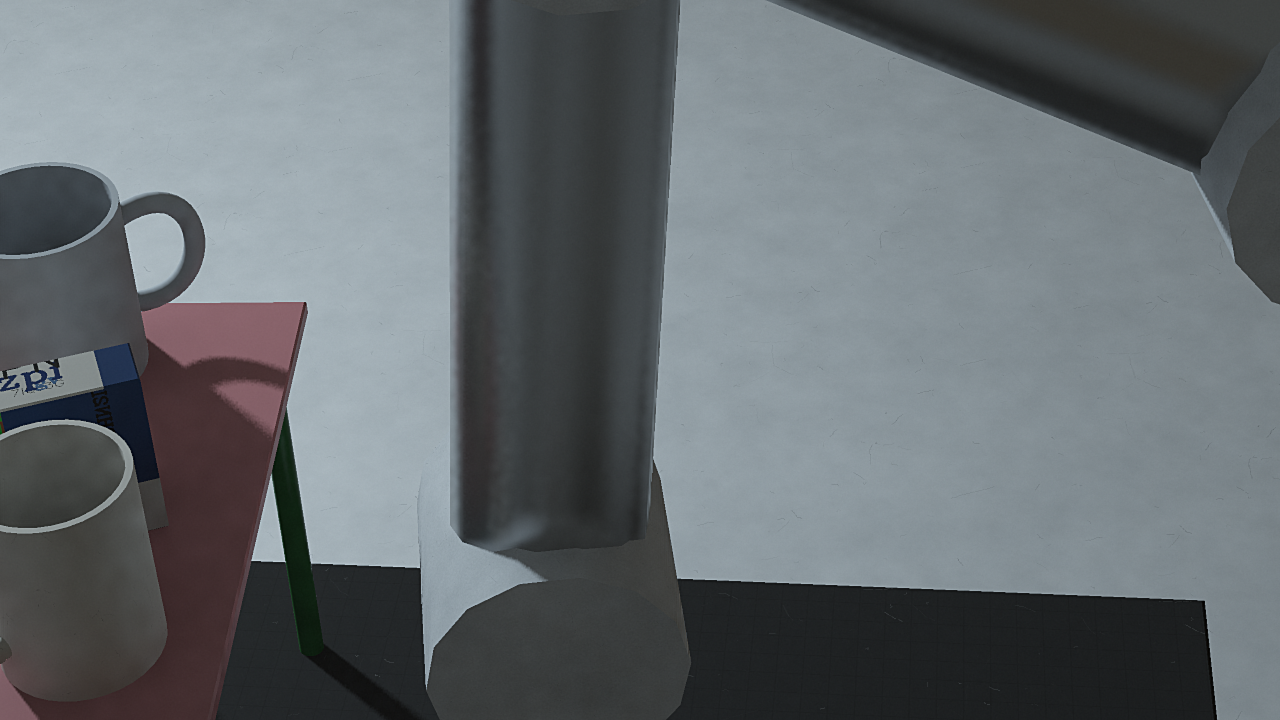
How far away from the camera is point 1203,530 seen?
235.2 cm

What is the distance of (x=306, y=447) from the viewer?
2.494 m

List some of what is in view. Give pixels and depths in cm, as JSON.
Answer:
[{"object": "mug", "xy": [81, 273], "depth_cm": 111.4}]

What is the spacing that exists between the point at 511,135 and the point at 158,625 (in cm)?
27.2

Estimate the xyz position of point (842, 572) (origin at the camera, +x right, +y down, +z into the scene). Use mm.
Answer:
(183, 192, 2325)

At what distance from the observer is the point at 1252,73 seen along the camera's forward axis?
0.855 metres

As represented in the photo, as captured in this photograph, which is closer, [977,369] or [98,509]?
[98,509]

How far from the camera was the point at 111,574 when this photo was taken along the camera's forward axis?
980 mm

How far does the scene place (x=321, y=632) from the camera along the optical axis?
1305mm

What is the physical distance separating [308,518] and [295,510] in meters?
1.174

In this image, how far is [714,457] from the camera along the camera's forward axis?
2460mm

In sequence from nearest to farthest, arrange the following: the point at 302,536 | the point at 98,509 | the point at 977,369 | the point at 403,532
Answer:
the point at 98,509
the point at 302,536
the point at 403,532
the point at 977,369

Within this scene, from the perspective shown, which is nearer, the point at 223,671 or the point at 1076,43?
the point at 1076,43

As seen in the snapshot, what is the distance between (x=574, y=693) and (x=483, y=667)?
1.56 inches

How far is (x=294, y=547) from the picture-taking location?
1261 mm

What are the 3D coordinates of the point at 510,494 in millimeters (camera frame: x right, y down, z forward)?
(-49, 51, 980)

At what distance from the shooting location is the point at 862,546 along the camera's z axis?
2.352 meters

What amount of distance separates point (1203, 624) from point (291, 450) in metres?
0.467
